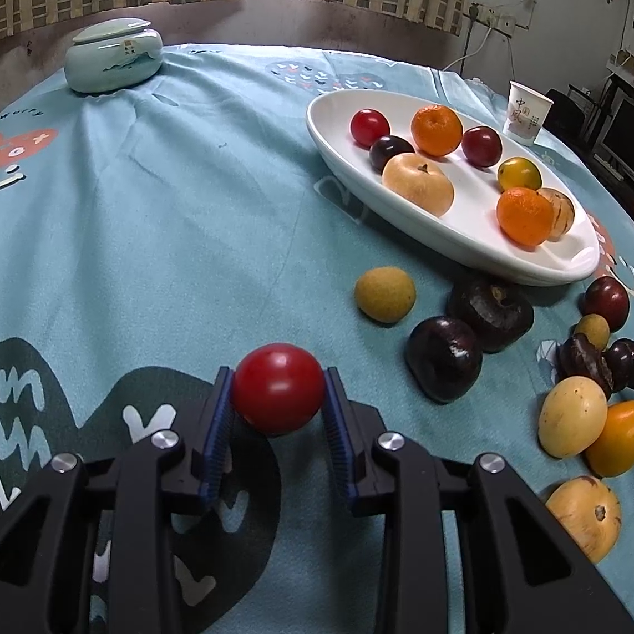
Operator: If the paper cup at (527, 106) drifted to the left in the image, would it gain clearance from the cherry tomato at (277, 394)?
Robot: no
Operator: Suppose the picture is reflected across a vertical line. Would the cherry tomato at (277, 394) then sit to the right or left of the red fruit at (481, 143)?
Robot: right
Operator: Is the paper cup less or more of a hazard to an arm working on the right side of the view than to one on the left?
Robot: more
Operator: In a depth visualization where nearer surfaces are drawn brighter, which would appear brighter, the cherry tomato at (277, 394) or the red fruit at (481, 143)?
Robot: the cherry tomato
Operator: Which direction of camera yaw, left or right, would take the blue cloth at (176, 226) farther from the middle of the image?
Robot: right
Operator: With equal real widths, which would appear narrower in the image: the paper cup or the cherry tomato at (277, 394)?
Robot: the paper cup
